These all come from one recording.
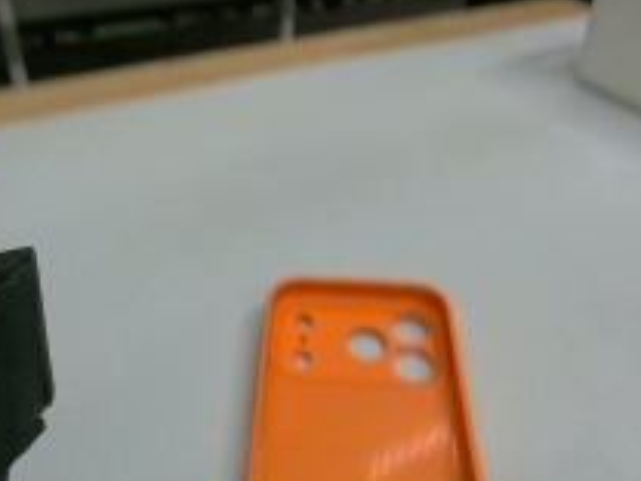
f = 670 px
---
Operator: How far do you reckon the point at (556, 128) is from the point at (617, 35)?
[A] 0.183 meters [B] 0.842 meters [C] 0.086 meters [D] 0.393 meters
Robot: C
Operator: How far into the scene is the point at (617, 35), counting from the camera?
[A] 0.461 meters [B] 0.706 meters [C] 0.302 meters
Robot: A
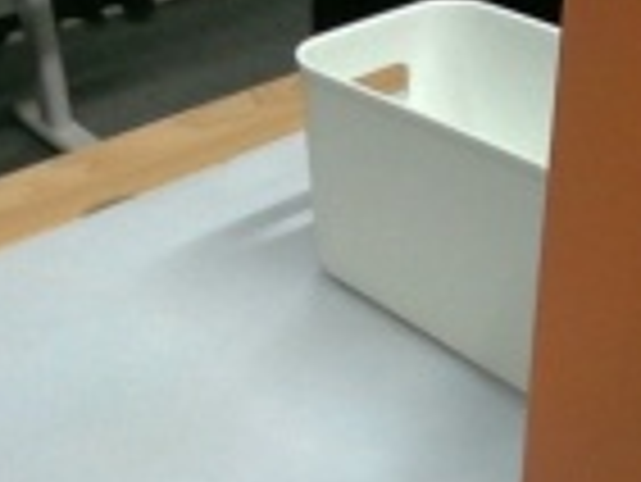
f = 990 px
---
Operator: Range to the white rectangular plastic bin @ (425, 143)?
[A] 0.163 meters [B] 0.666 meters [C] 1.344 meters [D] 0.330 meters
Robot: D
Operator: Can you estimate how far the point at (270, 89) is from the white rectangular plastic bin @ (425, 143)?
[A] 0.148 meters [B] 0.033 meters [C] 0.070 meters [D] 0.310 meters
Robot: D
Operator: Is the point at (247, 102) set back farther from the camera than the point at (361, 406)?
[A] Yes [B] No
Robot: A
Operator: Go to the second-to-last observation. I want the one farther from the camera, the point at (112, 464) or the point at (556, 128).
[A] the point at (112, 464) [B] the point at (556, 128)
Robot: B
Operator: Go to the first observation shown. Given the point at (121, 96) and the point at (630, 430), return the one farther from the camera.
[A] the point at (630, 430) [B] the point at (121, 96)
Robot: B
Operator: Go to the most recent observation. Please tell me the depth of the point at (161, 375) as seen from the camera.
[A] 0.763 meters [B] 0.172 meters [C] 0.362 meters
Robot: C
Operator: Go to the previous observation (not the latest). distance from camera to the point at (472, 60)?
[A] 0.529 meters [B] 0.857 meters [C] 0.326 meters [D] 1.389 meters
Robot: A
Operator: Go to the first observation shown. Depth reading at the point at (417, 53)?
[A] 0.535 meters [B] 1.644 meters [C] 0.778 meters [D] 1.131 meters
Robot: A
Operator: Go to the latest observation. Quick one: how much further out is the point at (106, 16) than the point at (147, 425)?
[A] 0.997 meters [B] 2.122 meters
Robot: B
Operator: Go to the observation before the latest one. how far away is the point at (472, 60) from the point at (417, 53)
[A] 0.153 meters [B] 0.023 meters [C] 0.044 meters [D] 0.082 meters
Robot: C
